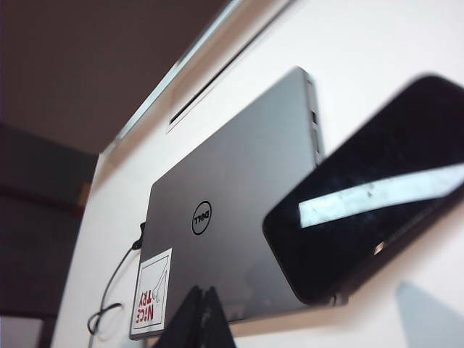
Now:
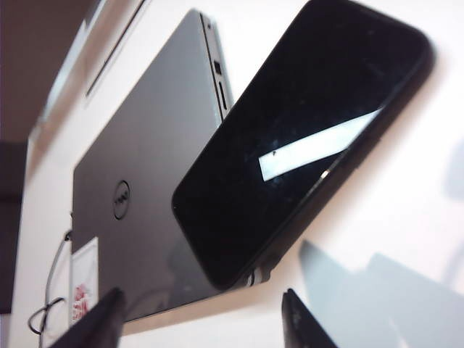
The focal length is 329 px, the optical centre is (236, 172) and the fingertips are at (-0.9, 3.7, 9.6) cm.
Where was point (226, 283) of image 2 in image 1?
[312, 298]
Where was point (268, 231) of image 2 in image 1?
[358, 259]
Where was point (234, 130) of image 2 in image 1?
[331, 171]
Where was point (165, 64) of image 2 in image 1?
[264, 108]
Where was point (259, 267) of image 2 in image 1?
[341, 291]
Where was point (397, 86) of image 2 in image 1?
out of view
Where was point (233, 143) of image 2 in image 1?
[328, 181]
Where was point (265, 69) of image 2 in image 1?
[368, 127]
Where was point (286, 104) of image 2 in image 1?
[384, 155]
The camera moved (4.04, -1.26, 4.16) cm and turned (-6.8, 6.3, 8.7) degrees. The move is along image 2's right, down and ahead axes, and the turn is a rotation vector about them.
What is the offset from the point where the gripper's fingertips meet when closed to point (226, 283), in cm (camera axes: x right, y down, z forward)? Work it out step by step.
Match in image 1: (312, 298)
Lens distortion: small
Without the rotation = (312, 298) rotated by (6.8, -6.3, -8.7) degrees = (287, 244)
Parallax in x = 287 − 226 = 61 px
Pixels from centre = 287 − 236 = 51 px
Depth = (focal length × move right − pixels from centre × move ahead) / parallax = (329 × 4.04 − 51 × 4.16) / 61 = (1329.16 − 212.16) / 61 = 1117 / 61 = 18.3 cm
Right of the camera = (x − centre x) × depth / focal length = (226 − 236) × 18.3 / 329 = -0.6 cm
Down from the camera = (y − centre y) × depth / focal length = (283 − 172) × 18.3 / 329 = 6.2 cm
From the fingertips = (right, down, depth) − fingertips = (-0.6, 6.2, 18.3) − (-0.9, 3.7, 9.6) = (0.3, 2.5, 8.7) cm
Would the fingertips close on that exact spot? no
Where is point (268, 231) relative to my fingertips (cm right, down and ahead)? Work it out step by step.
Match in image 1: (358, 259)
Lens distortion: small
Without the rotation = (358, 259) rotated by (6.8, -6.3, -8.7) degrees = (324, 201)
Parallax in x = 324 − 268 = 56 px
Pixels from centre = 324 − 236 = 88 px
Depth = (focal length × move right − pixels from centre × move ahead) / parallax = (329 × 4.04 − 88 × 4.16) / 56 = (1329.16 − 366.08) / 56 = 963.08 / 56 = 17.2 cm
Right of the camera = (x − centre x) × depth / focal length = (268 − 236) × 17.2 / 329 = 1.7 cm
Down from the camera = (y − centre y) × depth / focal length = (231 − 172) × 17.2 / 329 = 3.1 cm
From the fingertips = (right, down, depth) − fingertips = (1.7, 3.1, 17.2) − (-0.9, 3.7, 9.6) = (2.6, -0.6, 7.6) cm
Would the fingertips close on that exact spot? no
